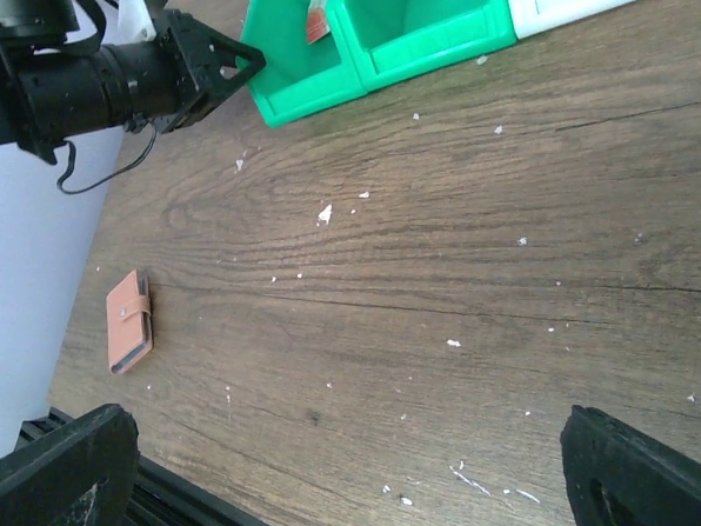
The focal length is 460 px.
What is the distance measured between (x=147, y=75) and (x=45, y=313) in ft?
1.806

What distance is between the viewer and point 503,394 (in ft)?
0.892

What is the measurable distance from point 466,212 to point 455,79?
114 millimetres

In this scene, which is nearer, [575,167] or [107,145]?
[575,167]

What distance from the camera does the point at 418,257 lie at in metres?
0.335

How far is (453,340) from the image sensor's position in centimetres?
30.1

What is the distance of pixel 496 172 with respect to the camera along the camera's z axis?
1.033 ft

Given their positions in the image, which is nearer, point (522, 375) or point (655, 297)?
point (655, 297)

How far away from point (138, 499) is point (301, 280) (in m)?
0.292

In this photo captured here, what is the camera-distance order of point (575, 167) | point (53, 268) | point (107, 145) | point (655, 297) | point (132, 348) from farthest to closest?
point (107, 145), point (53, 268), point (132, 348), point (575, 167), point (655, 297)

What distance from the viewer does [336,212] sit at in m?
0.398

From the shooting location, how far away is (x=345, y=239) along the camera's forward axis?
38.4cm

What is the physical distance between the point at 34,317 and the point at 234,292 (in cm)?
46.0

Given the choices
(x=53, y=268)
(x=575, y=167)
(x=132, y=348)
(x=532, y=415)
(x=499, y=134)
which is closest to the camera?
(x=532, y=415)

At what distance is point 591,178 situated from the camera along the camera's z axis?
0.275 m

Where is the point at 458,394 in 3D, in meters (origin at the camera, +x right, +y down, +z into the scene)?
(0.068, 0.083, 0.289)

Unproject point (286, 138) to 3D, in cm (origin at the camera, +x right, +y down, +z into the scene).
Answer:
(-6.6, -12.8, 47.3)

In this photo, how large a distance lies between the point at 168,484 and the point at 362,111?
1.322 feet

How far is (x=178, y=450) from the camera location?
0.444m

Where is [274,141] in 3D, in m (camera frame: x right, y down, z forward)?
(-0.080, -0.128, 0.484)

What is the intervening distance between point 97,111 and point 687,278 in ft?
1.253

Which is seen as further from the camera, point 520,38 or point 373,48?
point 373,48

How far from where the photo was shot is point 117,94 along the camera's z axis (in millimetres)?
329
